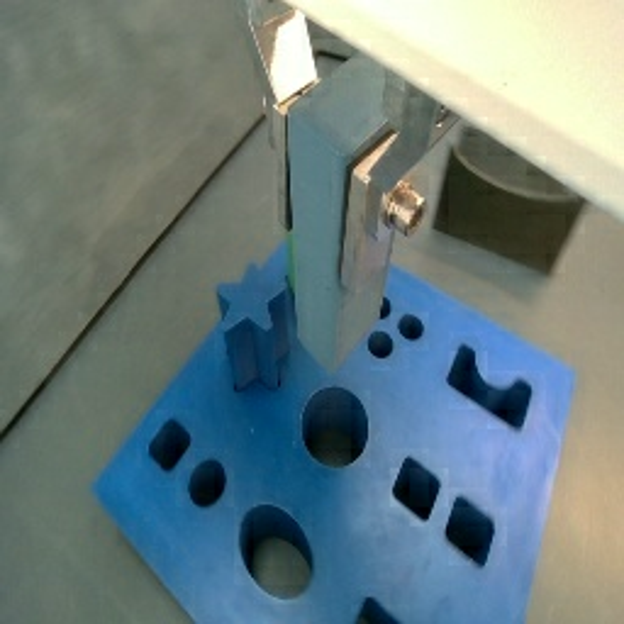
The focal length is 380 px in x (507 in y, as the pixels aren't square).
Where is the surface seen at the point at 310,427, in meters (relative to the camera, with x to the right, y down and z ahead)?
(0.004, 0.061, 0.273)

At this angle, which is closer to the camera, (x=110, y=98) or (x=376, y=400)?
(x=376, y=400)

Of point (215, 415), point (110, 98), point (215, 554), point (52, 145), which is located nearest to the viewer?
point (215, 554)

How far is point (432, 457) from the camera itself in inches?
9.12

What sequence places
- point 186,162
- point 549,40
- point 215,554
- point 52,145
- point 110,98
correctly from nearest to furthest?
point 549,40
point 215,554
point 52,145
point 110,98
point 186,162

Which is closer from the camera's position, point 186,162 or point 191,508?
point 191,508

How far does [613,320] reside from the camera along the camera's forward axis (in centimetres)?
34.0

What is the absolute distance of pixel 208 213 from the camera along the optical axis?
0.426m

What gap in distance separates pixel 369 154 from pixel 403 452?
158mm

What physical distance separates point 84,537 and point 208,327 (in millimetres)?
152

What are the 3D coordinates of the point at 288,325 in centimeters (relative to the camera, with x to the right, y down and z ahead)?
(-1.2, 0.6, 28.5)

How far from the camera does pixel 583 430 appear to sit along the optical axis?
29.0 centimetres

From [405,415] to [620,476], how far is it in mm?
169

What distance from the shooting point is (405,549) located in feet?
0.679

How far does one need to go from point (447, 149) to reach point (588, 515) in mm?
335

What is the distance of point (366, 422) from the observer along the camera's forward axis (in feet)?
0.809

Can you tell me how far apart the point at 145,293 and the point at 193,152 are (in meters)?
0.143

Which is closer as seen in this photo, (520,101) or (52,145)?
(520,101)

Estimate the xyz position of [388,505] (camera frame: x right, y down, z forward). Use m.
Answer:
(0.048, 0.082, 0.218)

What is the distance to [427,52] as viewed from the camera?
0.077m

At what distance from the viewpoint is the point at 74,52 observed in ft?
1.186

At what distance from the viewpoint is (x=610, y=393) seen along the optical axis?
304 mm

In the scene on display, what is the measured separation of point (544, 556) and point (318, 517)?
15.7 centimetres
